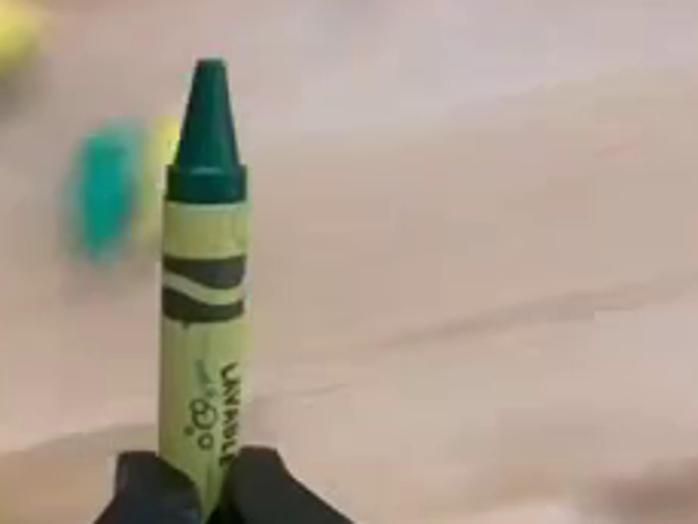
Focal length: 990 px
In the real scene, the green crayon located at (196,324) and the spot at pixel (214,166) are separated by 0.6 in, point to point.
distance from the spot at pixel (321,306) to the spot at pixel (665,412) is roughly 3.4 in
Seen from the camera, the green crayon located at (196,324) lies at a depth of 3.7 in.
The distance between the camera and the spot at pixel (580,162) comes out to 8.9 in.
